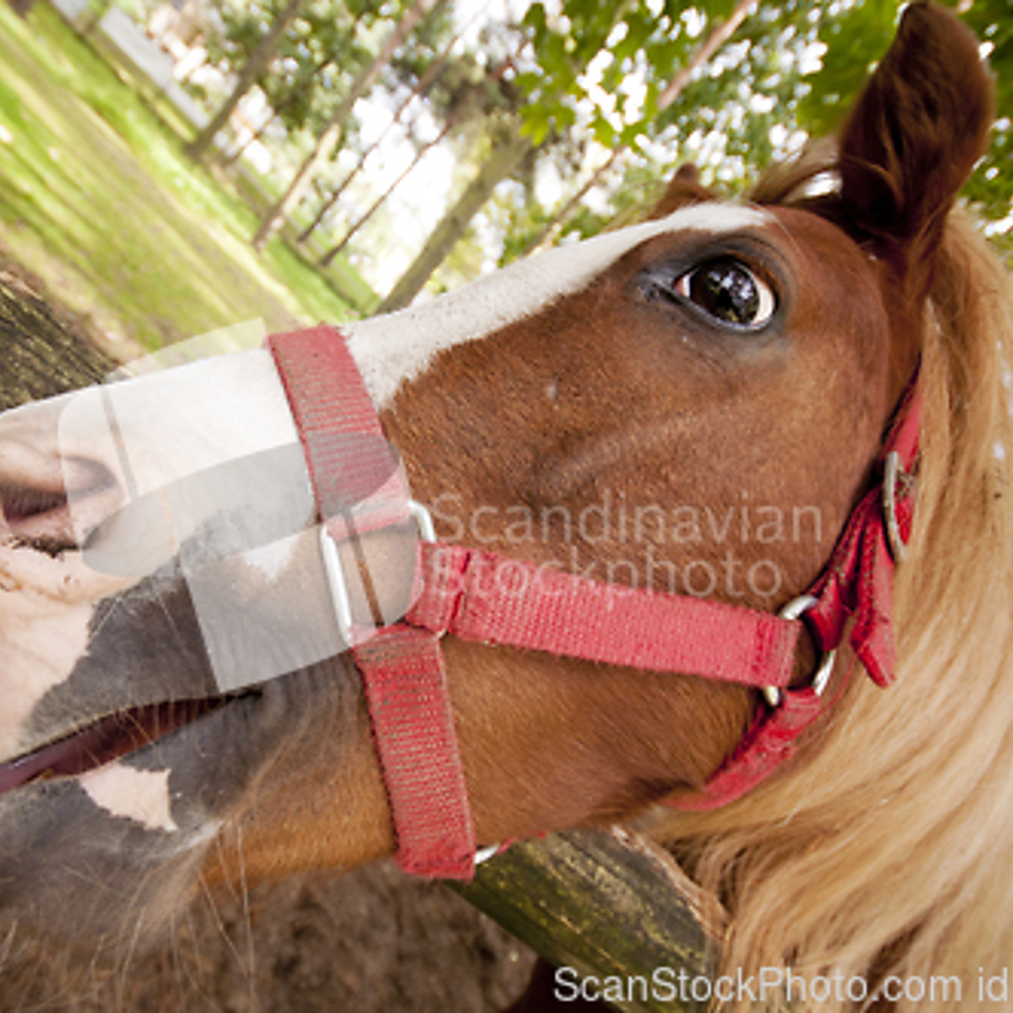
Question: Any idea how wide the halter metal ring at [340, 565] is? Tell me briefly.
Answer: About 0.050 meters across.

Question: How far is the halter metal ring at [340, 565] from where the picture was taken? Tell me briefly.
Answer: Roughly 0.329 meters from the viewpoint.

